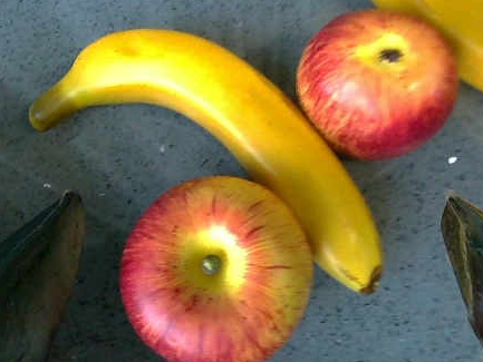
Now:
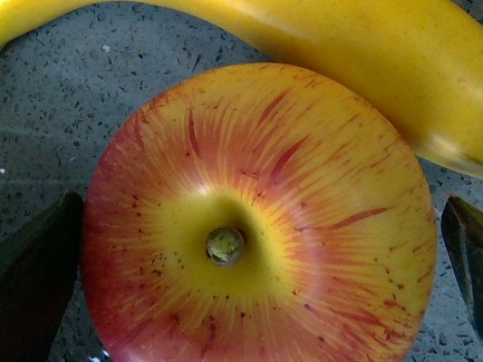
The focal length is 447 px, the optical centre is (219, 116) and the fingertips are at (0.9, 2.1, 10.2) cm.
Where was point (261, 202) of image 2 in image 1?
[237, 247]
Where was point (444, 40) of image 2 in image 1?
[342, 202]
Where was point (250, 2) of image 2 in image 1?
[253, 146]
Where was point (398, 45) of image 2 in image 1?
[320, 196]
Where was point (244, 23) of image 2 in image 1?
[245, 155]
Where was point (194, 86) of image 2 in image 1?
[218, 182]
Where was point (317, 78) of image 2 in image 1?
[277, 199]
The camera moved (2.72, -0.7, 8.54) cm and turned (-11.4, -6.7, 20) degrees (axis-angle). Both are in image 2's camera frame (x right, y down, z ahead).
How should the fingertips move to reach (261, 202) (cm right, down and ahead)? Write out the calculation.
Match in image 1: (237, 247)
Lens distortion: small
Corrected for the turn = (237, 247) rotated by (11.4, 6.7, -20) degrees = (315, 135)
Parallax in y = 135 - 202 = -67 px
Pixels from centre = 135 - 116 = 19 px
Depth = (focal length * move down - pixels from centre * move ahead) / parallax = (447 * (-0.7) - 19 * 8.54) / (-67) = (-312.9 - 162.26) / (-67) = -475.16 / (-67) = 7.1 cm
Right of the camera = (x - centre x) * depth / focal length = (261 - 219) * 7.1 / 447 = 0.7 cm
Down from the camera = (y - centre y) * depth / focal length = (202 - 116) * 7.1 / 447 = 1.4 cm
Offset = (right, down, depth) - fingertips = (0.7, 1.4, 7.1) - (0.9, 2.1, 10.2) = (-0.2, -0.7, -3.1) cm
Between the fingers? no
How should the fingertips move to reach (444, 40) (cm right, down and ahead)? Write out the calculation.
Match in image 1: (342, 202)
Lens distortion: small
Corrected for the turn = (342, 202) rotated by (11.4, 6.7, -20) degrees = (406, 58)
Parallax in x = 406 - 444 = -38 px
Pixels from centre = 406 - 219 = 187 px
Depth = (focal length * move right - pixels from centre * move ahead) / parallax = (447 * 2.72 - 187 * 8.54) / (-38) = (1215.84 - 1596.98) / (-38) = -381.14 / (-38) = 10.0 cm
Right of the camera = (x - centre x) * depth / focal length = (444 - 219) * 10.0 / 447 = 5.0 cm
Down from the camera = (y - centre y) * depth / focal length = (40 - 116) * 10.0 / 447 = -1.7 cm
Offset = (right, down, depth) - fingertips = (5.0, -1.7, 10.0) - (0.9, 2.1, 10.2) = (4.1, -3.8, -0.2) cm
Between the fingers? no
